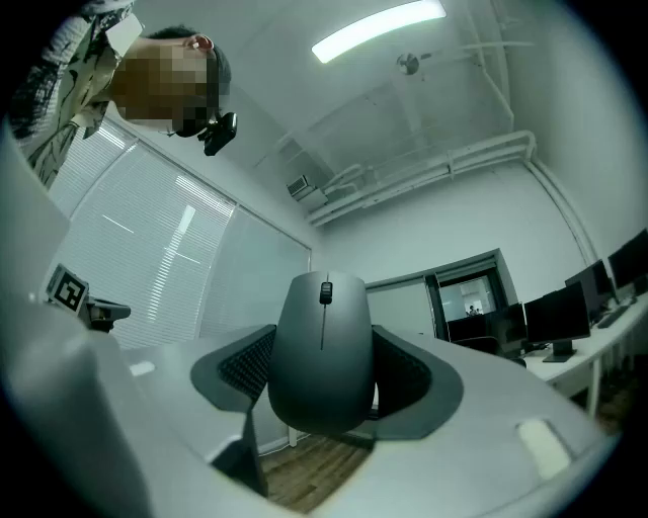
1. How far into the scene is the spot at (307, 128), counting from the camera? No need to be exact.
1.8 m.
2. Which one's further back, the spot at (401, 148) or the spot at (191, 304)?
The spot at (401, 148).
3. what depth is the spot at (435, 257) at
No need to be exact.
1.4 m.
4. What is the depth value of the spot at (375, 268)? No need to be exact.
1.8 m.
5. Say the depth of the spot at (284, 288). No need to be exact.
1.6 m.
6. Calculate the distance from the spot at (284, 288) to the spot at (435, 257). No need to be exact.
1.7 m.
7. Estimate the camera's range to the spot at (414, 322). No need to be exact.
1.4 m.
8. Next, the distance between the spot at (375, 268) and the spot at (401, 148). No need to be exact.
1.8 m.
